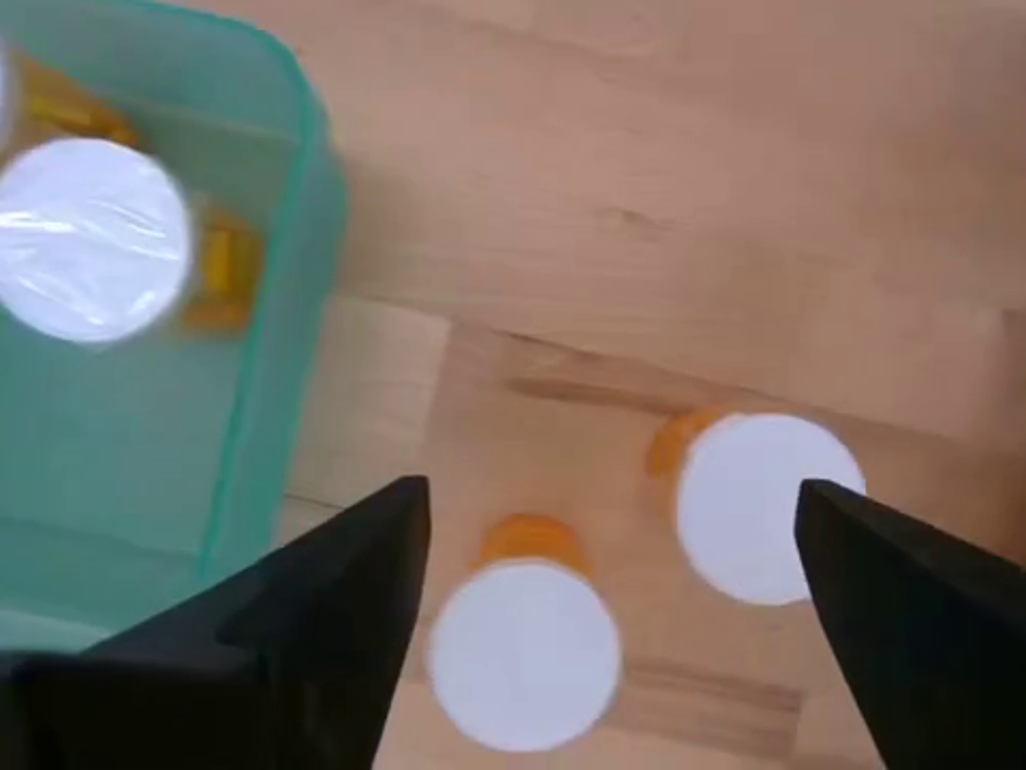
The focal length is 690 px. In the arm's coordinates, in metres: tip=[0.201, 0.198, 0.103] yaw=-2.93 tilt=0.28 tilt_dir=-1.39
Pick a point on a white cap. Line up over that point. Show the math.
White cap: pixel (526, 638)
Where the gripper would land: (586, 409)
Error right in the image ≈ -0.017 m
Error up in the image ≈ -0.045 m
Image right, in the arm's axes = (cos(yaw), sin(yaw)) = (cos(-2.93), sin(-2.93)) = (-0.978, -0.210)
Image up, in the arm's axes = (-sin(yaw), cos(yaw)) = (0.210, -0.978)
Move = error right · image right + error up · image up = -0.017 · (-0.978, -0.210) + (-0.045) · (0.210, -0.978) = (0.007, 0.048) m
Goal = tip + move = (0.201, 0.198) + (0.007, 0.048) = (0.208, 0.246) m
Distance to move = √(0.007² + 0.048²) = 0.049 m
Lined up to begin with (within 0.02 m)? 0.049 ≥ 0.02, so no
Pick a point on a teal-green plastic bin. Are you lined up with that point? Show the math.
Teal-green plastic bin: pixel (80, 467)
Where the gripper would land: (586, 409)
Error right in the image ≈ -0.162 m
Error up in the image ≈ -0.018 m
Image right, in the arm's axes = (cos(yaw), sin(yaw)) = (cos(-2.93), sin(-2.93)) = (-0.978, -0.210)
Image up, in the arm's axes = (-sin(yaw), cos(yaw)) = (0.210, -0.978)
Move = error right · image right + error up · image up = -0.162 · (-0.978, -0.210) + (-0.018) · (0.210, -0.978) = (0.155, 0.052) m
Goal = tip + move = (0.201, 0.198) + (0.155, 0.052) = (0.356, 0.250) m
Distance to move = √(0.155² + 0.052²) = 0.163 m
Lined up (within 0.02 m)? 0.163 ≥ 0.02, so no
